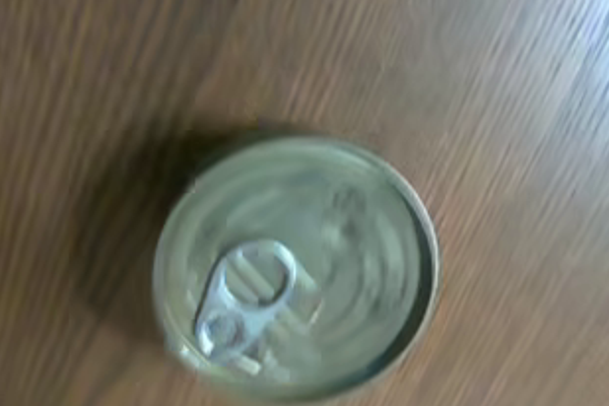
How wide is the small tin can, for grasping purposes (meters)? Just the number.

0.075

